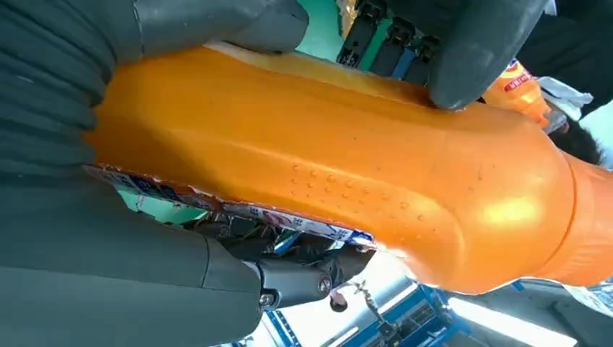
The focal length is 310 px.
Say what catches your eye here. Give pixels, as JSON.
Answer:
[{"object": "bottle", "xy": [325, 166]}]

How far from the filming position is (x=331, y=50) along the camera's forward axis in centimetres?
44.4
